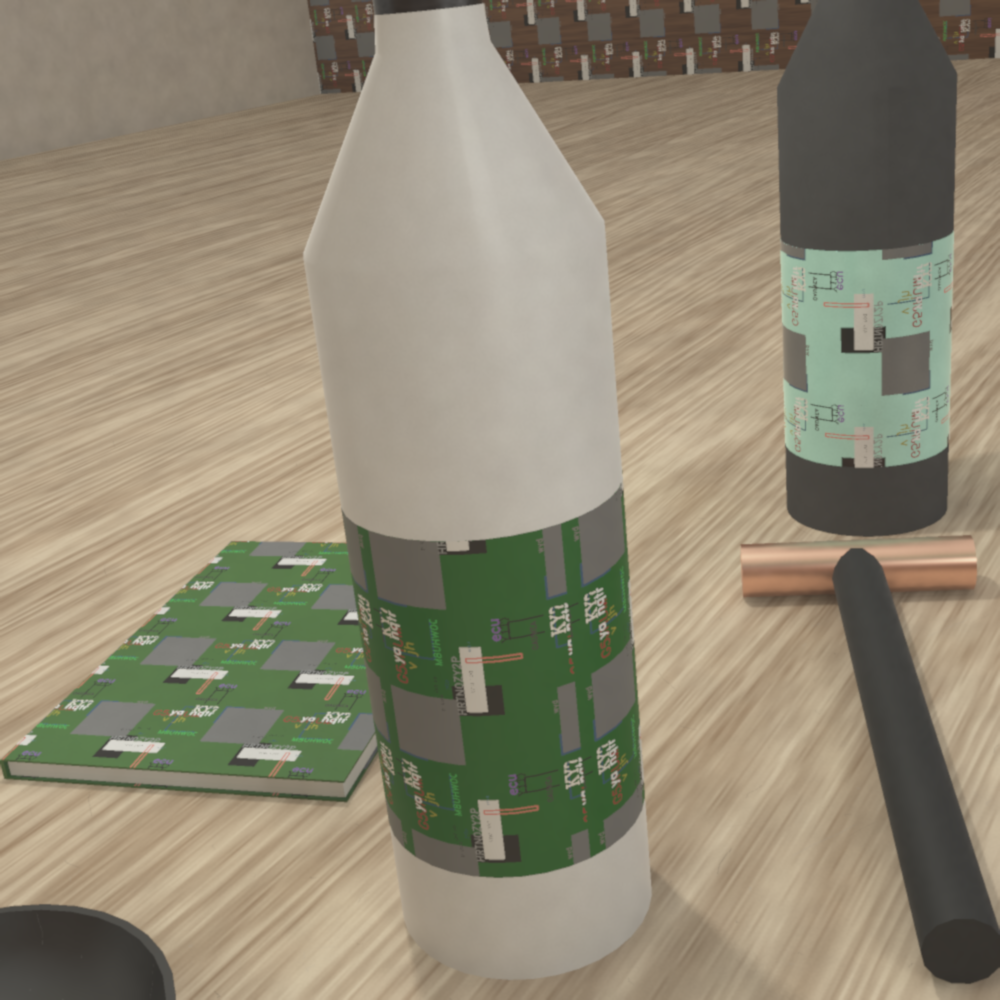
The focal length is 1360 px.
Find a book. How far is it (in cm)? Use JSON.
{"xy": [225, 688], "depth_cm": 62.4}
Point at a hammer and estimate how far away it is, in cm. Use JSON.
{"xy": [900, 725], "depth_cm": 51.1}
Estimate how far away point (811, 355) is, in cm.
71.3
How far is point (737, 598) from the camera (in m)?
0.680
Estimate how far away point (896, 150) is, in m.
0.658
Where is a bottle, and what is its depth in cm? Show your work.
Position in the image: (483, 504)
Edges: (340, 497), (622, 477)
Apparent size = sqrt((622 - 340)^2 + (497 - 477)^2) = 283 px
Physical size ≈ 8.4 cm
Distance from the camera = focal length * physical size / apparent size = 1360 * 8.4 / 283 = 40.4 cm
